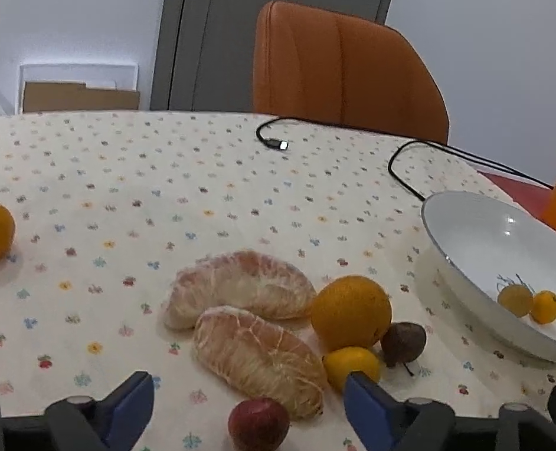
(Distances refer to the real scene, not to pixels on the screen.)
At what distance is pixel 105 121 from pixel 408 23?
149.2 centimetres

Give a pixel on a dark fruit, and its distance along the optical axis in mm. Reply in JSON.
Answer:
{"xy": [404, 343], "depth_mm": 222}

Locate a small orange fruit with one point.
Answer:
[352,365]

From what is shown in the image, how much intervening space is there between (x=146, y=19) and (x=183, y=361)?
158.6 centimetres

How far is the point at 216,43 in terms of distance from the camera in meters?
1.58

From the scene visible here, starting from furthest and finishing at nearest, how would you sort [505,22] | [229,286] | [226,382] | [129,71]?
[129,71] > [505,22] > [229,286] > [226,382]

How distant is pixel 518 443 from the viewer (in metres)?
0.07

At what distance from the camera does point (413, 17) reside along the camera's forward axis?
1.53 m

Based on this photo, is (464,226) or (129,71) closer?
(464,226)

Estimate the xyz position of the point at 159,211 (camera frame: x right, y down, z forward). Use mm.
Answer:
(-86, -11, 310)

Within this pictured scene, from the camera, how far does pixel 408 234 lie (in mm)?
363

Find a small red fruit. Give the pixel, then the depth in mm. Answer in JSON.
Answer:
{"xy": [258, 424], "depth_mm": 158}

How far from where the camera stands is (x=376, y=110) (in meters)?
0.79

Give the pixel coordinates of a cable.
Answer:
(391, 163)

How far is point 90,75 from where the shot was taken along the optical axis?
4.860 ft

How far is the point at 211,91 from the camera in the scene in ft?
5.49

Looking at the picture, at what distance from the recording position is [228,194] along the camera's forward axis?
0.35 meters

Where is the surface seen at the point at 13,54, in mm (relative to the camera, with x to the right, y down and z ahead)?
(-972, -678, 1347)

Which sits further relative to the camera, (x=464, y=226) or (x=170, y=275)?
(x=464, y=226)

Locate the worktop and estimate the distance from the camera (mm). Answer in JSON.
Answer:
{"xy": [114, 188], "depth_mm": 320}

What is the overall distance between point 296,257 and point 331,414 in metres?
0.13

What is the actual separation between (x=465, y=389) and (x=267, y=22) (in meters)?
0.56
